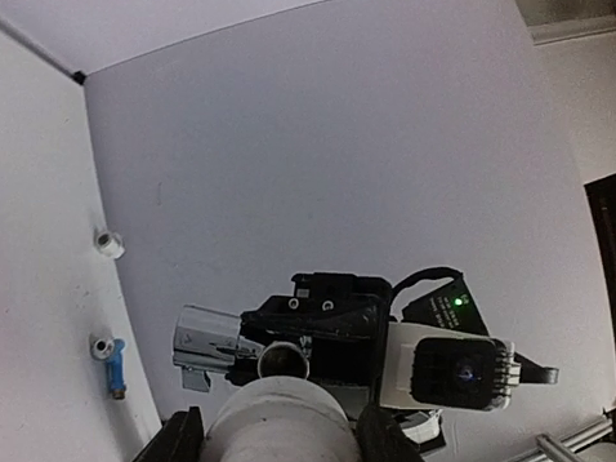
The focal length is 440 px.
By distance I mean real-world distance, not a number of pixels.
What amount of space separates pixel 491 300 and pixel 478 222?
0.502 feet

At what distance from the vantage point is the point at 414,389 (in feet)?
0.71

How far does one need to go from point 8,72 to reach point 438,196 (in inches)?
30.48

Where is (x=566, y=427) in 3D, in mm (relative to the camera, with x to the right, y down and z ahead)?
(568, 436, 787)

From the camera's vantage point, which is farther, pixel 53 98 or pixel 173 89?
pixel 173 89

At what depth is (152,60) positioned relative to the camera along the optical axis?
830 millimetres

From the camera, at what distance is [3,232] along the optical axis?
46.0cm

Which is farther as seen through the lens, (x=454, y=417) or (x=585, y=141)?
(x=585, y=141)

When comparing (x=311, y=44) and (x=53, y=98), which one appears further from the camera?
(x=311, y=44)

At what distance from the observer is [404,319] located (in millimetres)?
303

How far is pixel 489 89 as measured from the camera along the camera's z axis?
81.4cm

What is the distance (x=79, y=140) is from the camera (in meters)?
0.73

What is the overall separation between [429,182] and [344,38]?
1.096 feet

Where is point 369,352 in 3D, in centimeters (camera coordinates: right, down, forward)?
(3.3, 6.4, 22.5)

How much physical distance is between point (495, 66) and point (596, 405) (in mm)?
773

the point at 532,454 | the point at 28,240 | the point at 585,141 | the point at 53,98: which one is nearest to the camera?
the point at 28,240

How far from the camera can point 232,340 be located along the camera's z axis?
0.19 m

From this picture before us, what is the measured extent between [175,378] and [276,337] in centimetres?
69.4

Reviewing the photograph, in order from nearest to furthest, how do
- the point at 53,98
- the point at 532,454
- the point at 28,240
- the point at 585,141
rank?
the point at 28,240 → the point at 53,98 → the point at 532,454 → the point at 585,141

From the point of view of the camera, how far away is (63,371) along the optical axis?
516 mm

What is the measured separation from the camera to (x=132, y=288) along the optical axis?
0.80 m

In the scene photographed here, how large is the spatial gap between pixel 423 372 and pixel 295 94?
0.70 m

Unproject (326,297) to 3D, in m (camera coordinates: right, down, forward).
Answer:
(0.011, 0.038, 0.250)
